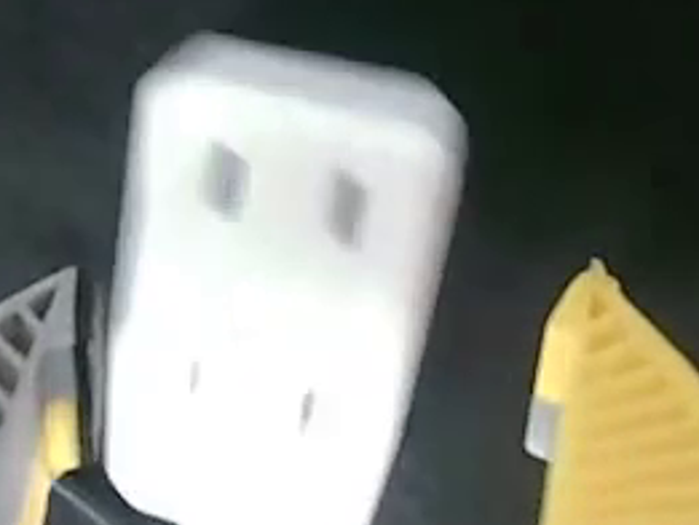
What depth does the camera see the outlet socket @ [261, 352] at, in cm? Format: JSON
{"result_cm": 12.9}

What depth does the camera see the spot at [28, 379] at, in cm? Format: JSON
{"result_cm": 10.8}

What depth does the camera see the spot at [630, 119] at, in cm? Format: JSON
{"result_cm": 13.9}

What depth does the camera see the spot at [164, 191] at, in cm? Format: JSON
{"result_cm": 12.5}

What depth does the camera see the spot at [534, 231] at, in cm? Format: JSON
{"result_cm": 14.5}

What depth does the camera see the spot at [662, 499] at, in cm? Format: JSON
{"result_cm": 10.1}

